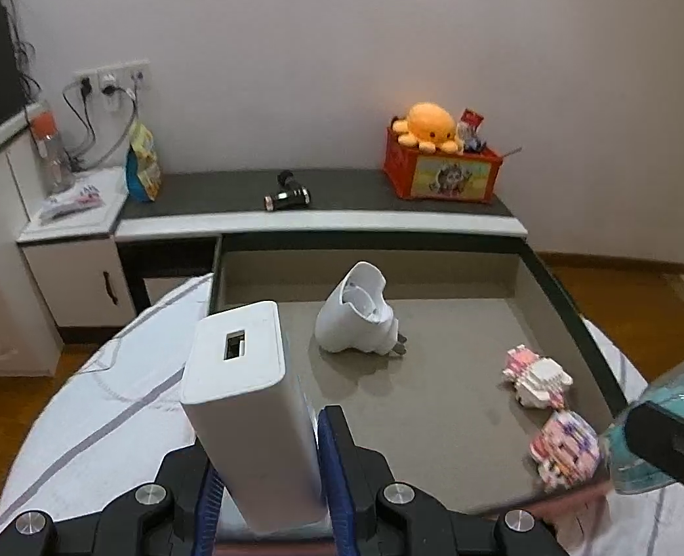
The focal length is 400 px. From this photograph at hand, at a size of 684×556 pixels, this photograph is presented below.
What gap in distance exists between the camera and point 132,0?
84.4cm

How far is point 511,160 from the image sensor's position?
4.634ft

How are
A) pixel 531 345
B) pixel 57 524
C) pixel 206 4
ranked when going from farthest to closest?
pixel 206 4 > pixel 531 345 > pixel 57 524

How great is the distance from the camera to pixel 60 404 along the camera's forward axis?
0.760 feet

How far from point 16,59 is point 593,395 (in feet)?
4.932

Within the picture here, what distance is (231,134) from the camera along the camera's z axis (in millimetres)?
1186

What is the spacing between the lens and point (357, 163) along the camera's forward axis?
52.42 inches

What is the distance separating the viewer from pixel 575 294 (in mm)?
1622

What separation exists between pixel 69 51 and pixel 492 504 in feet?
4.584

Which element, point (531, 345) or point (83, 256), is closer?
point (531, 345)

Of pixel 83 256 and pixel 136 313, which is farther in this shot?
pixel 136 313

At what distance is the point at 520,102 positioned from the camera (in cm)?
126.4

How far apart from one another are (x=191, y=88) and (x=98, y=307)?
72.5 cm

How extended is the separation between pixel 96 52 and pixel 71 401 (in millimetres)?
1155

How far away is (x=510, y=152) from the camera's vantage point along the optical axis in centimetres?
137.3

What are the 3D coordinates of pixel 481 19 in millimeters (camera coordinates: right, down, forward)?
(489, -834, 1060)

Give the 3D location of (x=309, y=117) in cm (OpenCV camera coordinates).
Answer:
(-8.6, -50.7, 120.1)

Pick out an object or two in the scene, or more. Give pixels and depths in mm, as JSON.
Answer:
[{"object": "white rectangular box", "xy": [247, 406], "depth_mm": 77}, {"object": "dark ledge", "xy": [345, 189], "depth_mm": 1205}, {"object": "open grey drawer", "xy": [410, 406], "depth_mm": 271}]
